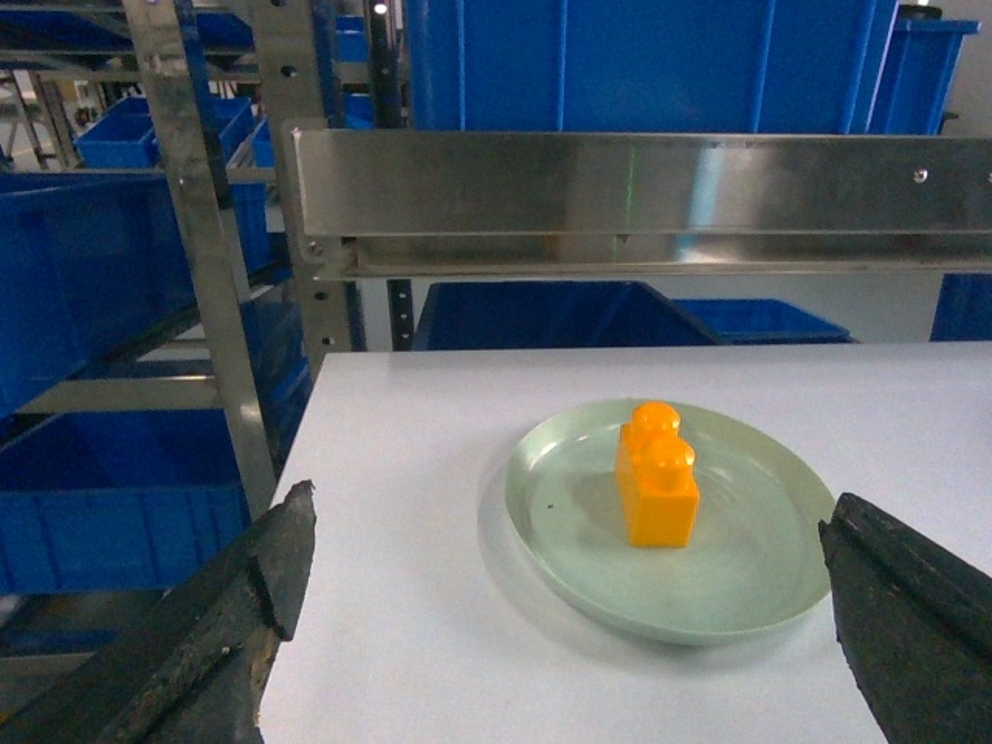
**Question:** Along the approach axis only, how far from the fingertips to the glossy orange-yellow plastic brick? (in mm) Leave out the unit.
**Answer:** 167

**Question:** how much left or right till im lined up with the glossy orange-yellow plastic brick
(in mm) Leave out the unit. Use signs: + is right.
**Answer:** 68

